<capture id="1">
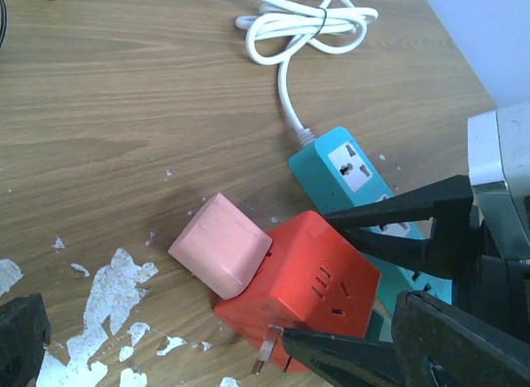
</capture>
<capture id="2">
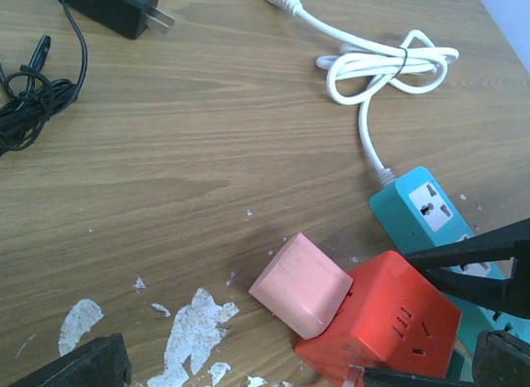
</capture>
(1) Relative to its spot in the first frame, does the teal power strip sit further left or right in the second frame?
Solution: right
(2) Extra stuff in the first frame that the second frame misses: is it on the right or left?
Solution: right
